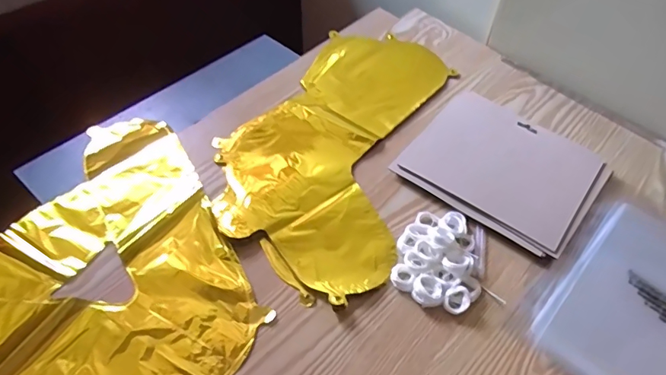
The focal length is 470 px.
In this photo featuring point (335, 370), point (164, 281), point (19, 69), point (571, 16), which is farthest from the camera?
point (19, 69)

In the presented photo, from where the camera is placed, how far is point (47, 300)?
451mm

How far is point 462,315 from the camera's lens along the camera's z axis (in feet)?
1.48

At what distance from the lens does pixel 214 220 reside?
0.51 meters

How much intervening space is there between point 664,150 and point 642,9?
0.620 feet

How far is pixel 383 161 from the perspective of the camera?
57.6cm

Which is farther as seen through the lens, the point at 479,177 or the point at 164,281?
the point at 479,177

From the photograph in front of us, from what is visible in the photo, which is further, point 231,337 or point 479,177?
point 479,177

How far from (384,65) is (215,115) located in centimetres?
25.6

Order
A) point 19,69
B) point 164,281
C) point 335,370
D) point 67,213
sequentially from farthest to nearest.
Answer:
1. point 19,69
2. point 67,213
3. point 164,281
4. point 335,370

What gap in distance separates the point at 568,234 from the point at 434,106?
0.24 meters

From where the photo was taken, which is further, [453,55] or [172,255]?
[453,55]

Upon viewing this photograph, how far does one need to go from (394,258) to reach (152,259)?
247 millimetres

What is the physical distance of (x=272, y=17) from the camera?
130.1 centimetres

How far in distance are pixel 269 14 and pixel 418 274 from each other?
3.358 ft

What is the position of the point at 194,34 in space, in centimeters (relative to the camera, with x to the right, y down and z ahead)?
(-33.7, -37.2, 117.8)

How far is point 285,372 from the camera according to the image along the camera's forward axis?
414mm

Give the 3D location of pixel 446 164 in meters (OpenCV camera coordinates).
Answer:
(0.134, -0.027, 0.555)

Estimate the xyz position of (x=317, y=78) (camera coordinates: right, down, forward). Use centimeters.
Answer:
(-2.2, -15.3, 67.5)

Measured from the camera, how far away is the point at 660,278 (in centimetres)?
47.6

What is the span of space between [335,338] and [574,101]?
0.48m

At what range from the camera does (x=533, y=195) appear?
53.0cm

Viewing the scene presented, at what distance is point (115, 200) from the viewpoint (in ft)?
1.76
